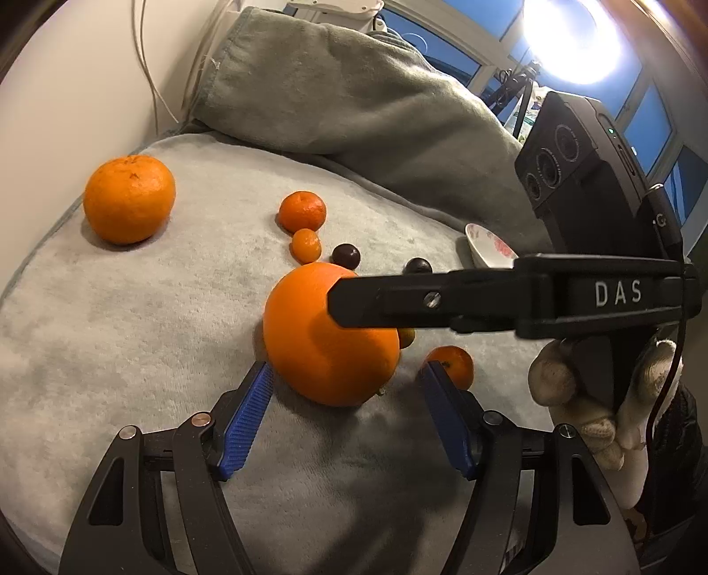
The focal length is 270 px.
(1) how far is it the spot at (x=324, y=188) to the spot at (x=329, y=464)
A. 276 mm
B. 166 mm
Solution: A
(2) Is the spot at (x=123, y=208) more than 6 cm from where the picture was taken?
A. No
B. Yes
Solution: B
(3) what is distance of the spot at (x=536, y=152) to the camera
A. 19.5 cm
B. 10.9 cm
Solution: B
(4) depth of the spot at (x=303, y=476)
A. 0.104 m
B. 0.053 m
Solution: A
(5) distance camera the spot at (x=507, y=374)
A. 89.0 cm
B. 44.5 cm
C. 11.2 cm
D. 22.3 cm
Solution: D
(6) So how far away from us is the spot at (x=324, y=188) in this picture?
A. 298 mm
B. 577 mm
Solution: A
